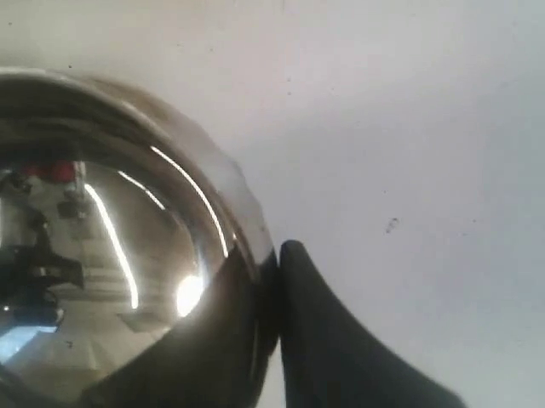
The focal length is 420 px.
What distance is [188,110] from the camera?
0.18m

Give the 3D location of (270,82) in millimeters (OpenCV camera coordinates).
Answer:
(0, -44, 180)

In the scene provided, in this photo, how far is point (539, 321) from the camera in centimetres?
17.5

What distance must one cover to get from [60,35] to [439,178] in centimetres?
17.4

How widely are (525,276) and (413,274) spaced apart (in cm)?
4.6

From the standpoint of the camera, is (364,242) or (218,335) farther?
(364,242)

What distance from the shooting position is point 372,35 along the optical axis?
179 mm

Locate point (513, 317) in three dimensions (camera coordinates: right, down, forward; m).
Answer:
(0.100, 0.055, 0.175)

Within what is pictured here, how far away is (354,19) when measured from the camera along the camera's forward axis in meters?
0.18

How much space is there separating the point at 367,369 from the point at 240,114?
13.5cm

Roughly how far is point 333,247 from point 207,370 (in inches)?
4.74

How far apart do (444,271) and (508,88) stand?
81 millimetres

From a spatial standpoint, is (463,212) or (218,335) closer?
(218,335)

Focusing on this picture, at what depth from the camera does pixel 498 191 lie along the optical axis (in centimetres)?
17.6

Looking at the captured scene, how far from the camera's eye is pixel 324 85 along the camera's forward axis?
179mm

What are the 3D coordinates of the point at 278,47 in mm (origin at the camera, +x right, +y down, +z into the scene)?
(3, -59, 180)

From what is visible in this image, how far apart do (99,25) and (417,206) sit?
0.16 m

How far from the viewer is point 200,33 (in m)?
0.18

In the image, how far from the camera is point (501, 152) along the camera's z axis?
17.6 cm

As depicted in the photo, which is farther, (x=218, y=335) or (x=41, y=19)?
(x=41, y=19)

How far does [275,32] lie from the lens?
180mm
